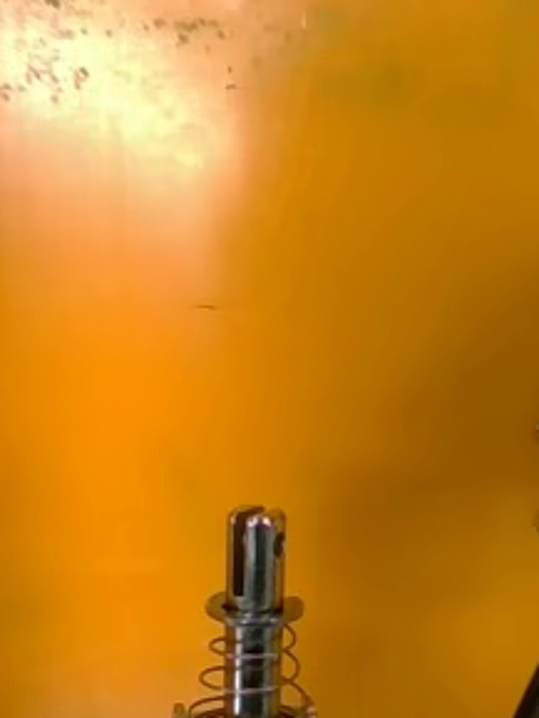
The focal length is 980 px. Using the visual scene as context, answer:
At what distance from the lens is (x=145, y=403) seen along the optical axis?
133 millimetres

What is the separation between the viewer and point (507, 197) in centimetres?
12.9

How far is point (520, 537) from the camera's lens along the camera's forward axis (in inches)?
5.33

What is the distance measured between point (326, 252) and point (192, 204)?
0.060 ft

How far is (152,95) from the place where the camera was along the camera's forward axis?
127 mm

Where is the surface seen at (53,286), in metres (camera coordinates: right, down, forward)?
(-0.029, -0.009, 0.131)

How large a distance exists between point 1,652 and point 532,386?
3.33 inches

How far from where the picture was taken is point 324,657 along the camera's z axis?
0.138 m

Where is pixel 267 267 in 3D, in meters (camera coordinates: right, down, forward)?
(0.000, -0.012, 0.130)

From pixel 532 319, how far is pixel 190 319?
0.149 ft

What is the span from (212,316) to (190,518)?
28 millimetres

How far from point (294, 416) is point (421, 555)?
2.7cm

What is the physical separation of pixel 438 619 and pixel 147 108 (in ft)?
0.263

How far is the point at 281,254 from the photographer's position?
0.426ft

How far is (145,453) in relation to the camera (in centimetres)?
13.4

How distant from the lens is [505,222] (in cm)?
12.9

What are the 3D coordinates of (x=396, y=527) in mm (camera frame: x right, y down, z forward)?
(18, 24, 135)

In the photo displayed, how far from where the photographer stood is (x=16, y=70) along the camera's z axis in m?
0.127
